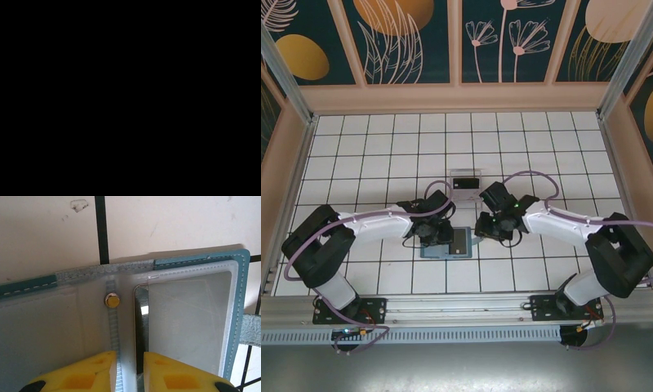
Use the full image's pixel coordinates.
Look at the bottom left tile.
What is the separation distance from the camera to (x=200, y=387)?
6.2 centimetres

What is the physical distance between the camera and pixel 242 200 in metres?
0.097

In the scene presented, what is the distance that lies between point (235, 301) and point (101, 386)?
0.295ft

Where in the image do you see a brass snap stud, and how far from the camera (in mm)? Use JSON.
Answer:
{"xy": [112, 300], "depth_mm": 84}

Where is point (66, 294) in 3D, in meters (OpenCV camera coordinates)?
(-0.026, 0.000, 0.079)

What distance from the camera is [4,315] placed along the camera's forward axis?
73 millimetres

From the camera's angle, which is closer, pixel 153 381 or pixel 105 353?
pixel 153 381

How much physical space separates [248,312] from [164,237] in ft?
0.268

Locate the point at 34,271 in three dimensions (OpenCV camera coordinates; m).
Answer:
(-0.037, -0.009, 0.073)

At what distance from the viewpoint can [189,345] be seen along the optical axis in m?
0.109

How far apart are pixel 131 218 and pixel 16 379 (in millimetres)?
83

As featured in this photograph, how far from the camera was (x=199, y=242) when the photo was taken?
9.6 cm

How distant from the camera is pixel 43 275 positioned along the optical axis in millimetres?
75

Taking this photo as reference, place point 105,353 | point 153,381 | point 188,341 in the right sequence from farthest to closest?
point 188,341 > point 105,353 > point 153,381

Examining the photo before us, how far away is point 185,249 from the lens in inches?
3.72

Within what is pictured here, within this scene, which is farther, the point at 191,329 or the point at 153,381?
the point at 191,329

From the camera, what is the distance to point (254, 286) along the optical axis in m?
0.121

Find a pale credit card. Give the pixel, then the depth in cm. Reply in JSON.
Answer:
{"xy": [187, 323], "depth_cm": 10.3}

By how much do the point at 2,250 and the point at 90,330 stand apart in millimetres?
46
